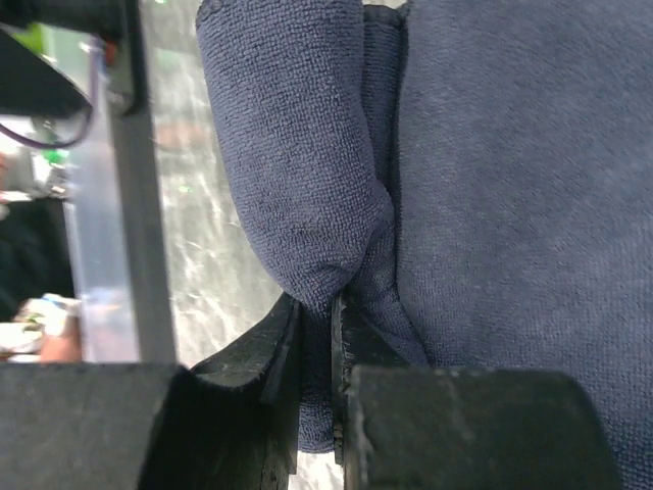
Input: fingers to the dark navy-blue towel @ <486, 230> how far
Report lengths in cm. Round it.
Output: Around 6 cm.
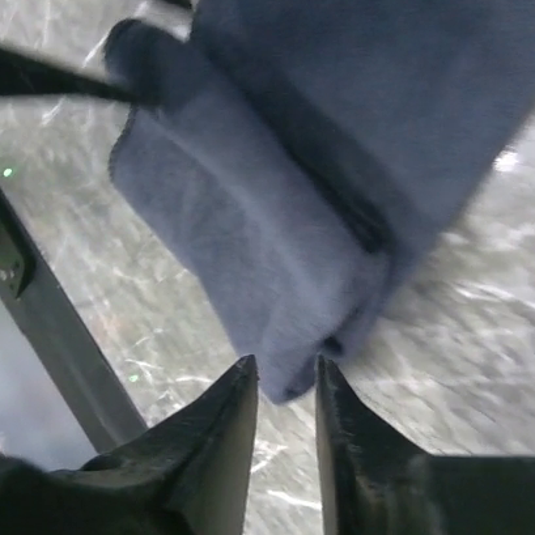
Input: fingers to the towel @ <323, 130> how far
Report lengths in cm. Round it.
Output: Around 10 cm.
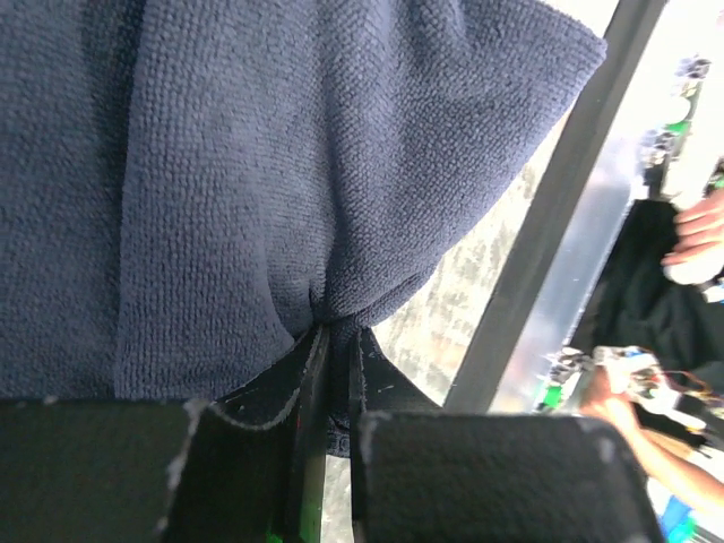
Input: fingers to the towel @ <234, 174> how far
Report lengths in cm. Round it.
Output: Around 8 cm.
